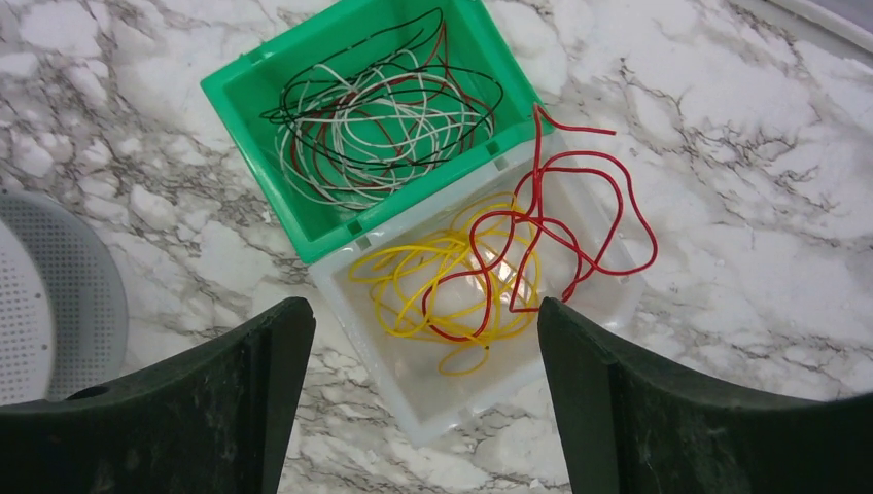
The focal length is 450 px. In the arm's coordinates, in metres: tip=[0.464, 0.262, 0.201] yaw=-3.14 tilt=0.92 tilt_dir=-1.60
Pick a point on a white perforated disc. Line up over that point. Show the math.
White perforated disc: pixel (26, 313)
Spot straight below the gripper: (425, 287)
Error right in the image ≈ -0.232 m
Error up in the image ≈ -0.011 m
Image right, in the arm's axes = (cos(yaw), sin(yaw)) = (cos(-3.14), sin(-3.14)) = (-1.000, -0.002)
Image up, in the arm's axes = (-sin(yaw), cos(yaw)) = (0.002, -1.000)
Move = error right × image right + error up × image up = -0.232 × (-1.000, -0.002) + (-0.011) × (0.002, -1.000) = (0.232, 0.011) m
Target = tip + move = (0.464, 0.262) + (0.232, 0.011) = (0.696, 0.273) m
Distance to move = √(0.232² + 0.011²) = 0.232 m
Lined up to begin with (within 0.02 m)? 0.232 ≥ 0.02, so no
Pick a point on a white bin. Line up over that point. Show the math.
White bin: pixel (431, 400)
Spot straight below the gripper: (425, 287)
Error right in the image ≈ 0.004 m
Error up in the image ≈ -0.071 m
Image right, in the arm's axes = (cos(yaw), sin(yaw)) = (cos(-3.14), sin(-3.14)) = (-1.000, -0.002)
Image up, in the arm's axes = (-sin(yaw), cos(yaw)) = (0.002, -1.000)
Move = error right × image right + error up × image up = 0.004 × (-1.000, -0.002) + (-0.071) × (0.002, -1.000) = (-0.004, 0.071) m
Target = tip + move = (0.464, 0.262) + (-0.004, 0.071) = (0.460, 0.333) m
Distance to move = √((-0.004)² + 0.071²) = 0.071 m
Lined up to begin with (within 0.02 m)? 0.071 ≥ 0.02, so no
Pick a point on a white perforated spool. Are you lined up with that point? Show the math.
White perforated spool: pixel (68, 251)
Spot straight below the gripper: (425, 287)
Error right in the image ≈ -0.259 m
Error up in the image ≈ 0.028 m
Image right, in the arm's axes = (cos(yaw), sin(yaw)) = (cos(-3.14), sin(-3.14)) = (-1.000, -0.002)
Image up, in the arm's axes = (-sin(yaw), cos(yaw)) = (0.002, -1.000)
Move = error right × image right + error up × image up = -0.259 × (-1.000, -0.002) + 0.028 × (0.002, -1.000) = (0.259, -0.027) m
Target = tip + move = (0.464, 0.262) + (0.259, -0.027) = (0.723, 0.235) m
Distance to move = √(0.259² + (-0.027)²) = 0.260 m
Lined up (within 0.02 m)? 0.260 ≥ 0.02, so no
